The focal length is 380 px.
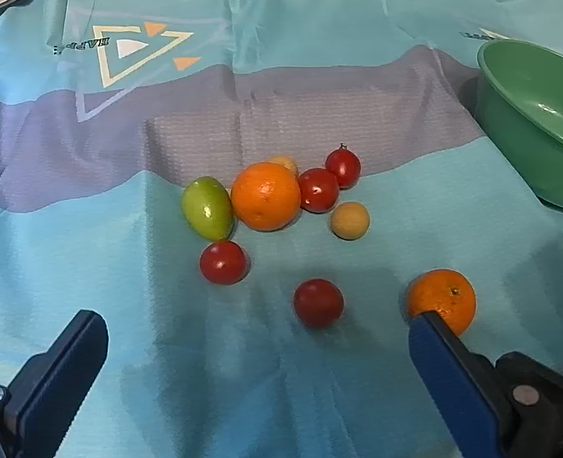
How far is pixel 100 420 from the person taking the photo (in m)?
0.161

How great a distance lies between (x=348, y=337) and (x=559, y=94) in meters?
0.378

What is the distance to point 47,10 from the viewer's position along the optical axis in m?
0.394

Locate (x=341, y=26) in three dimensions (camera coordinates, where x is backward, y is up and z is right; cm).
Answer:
(-44.7, 26.5, 8.2)

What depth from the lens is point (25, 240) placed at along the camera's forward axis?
0.233 metres

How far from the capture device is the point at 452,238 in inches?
9.85

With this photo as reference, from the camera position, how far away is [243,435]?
0.160m

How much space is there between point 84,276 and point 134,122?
6.23 inches

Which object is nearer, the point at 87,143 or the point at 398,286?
the point at 398,286

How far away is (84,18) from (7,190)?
30.2cm

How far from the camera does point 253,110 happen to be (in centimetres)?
30.0

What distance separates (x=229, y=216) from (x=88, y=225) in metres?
0.099

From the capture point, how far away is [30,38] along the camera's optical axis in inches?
15.28

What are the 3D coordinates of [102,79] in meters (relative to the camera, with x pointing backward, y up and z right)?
(-0.370, 0.166, -0.199)

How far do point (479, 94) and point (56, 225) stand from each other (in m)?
0.368

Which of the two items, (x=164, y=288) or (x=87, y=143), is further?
(x=87, y=143)

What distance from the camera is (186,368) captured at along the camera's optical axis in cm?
17.9

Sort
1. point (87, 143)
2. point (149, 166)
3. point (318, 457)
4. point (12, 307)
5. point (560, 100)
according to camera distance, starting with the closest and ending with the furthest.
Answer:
point (318, 457) < point (12, 307) < point (149, 166) < point (87, 143) < point (560, 100)

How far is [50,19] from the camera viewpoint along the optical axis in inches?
15.58

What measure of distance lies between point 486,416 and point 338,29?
48.2 cm

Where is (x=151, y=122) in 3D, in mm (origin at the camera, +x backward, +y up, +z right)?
(-285, 85, -104)

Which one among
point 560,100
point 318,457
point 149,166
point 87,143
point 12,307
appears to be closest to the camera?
point 318,457

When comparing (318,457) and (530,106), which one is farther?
(530,106)
